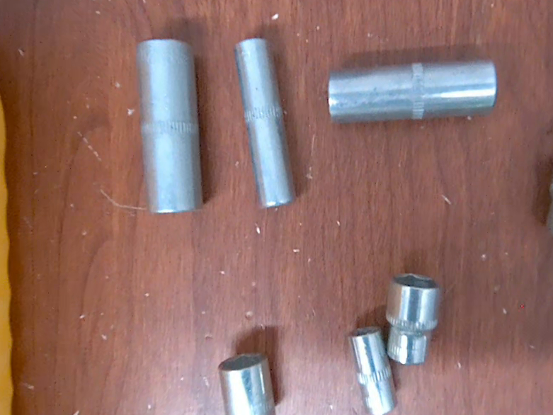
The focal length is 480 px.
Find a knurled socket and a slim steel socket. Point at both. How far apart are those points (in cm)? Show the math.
Knurled socket: pixel (415, 292), depth ≈ 13.6 cm
Slim steel socket: pixel (169, 127), depth ≈ 14.1 cm
Difference in the image plane ≈ 8.5 cm
Depth difference = 14.1 − 13.6 = 0.5 cm
Total distance = √(difference in the image plane² + depth difference²) = √(8.5² + 0.5²) = 8.5 cm
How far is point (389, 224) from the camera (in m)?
0.151
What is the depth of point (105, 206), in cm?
15.8
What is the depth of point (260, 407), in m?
0.146
